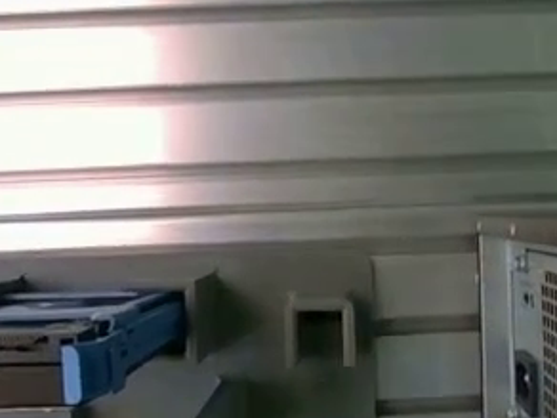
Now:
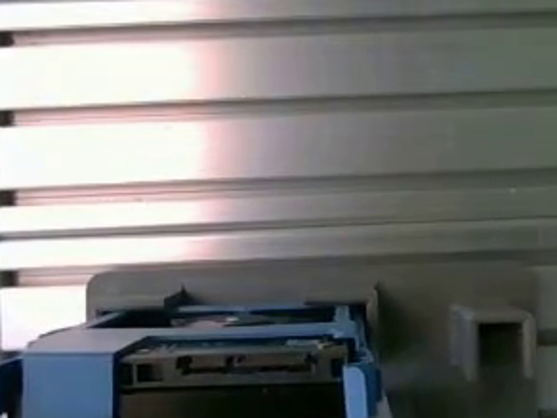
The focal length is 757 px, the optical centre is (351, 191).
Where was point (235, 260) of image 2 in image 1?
[83, 248]
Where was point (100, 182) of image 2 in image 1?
out of view
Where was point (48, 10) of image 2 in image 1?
out of view
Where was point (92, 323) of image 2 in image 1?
out of view
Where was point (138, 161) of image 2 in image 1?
out of view
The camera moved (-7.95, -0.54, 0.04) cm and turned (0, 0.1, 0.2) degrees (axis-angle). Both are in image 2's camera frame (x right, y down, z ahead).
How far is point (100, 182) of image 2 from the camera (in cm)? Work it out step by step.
Match in image 1: out of view, so can't triangulate
Depth ≈ 37.5 cm
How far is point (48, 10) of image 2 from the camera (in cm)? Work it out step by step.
Match in image 1: out of view, so can't triangulate
Depth ≈ 37.7 cm
